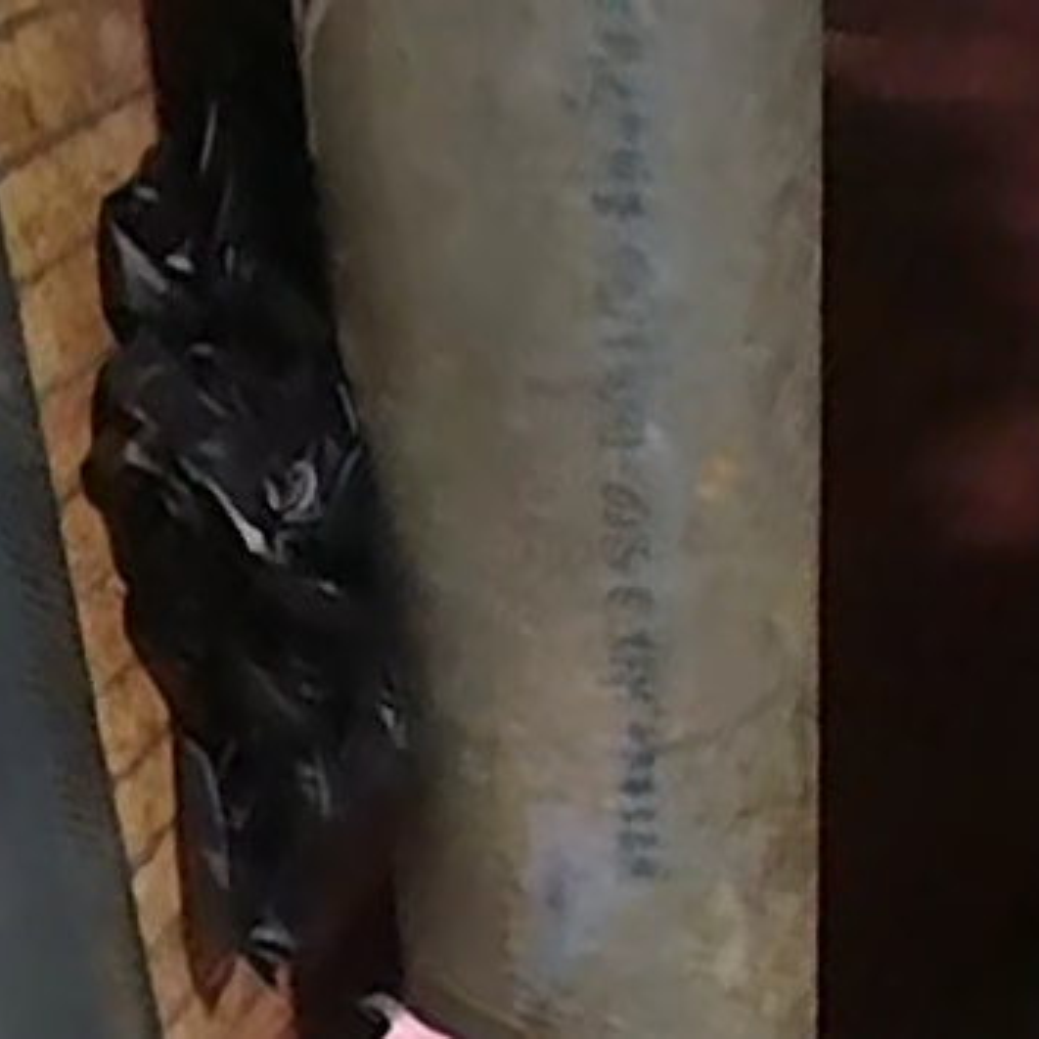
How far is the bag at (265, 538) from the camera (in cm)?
67.0
